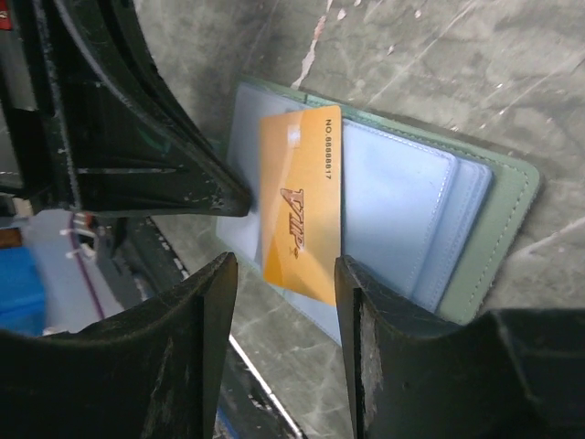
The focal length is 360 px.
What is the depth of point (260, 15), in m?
0.185
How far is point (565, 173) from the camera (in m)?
0.106
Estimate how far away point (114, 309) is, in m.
0.379
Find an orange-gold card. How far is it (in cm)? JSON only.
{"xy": [302, 141], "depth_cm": 16.1}
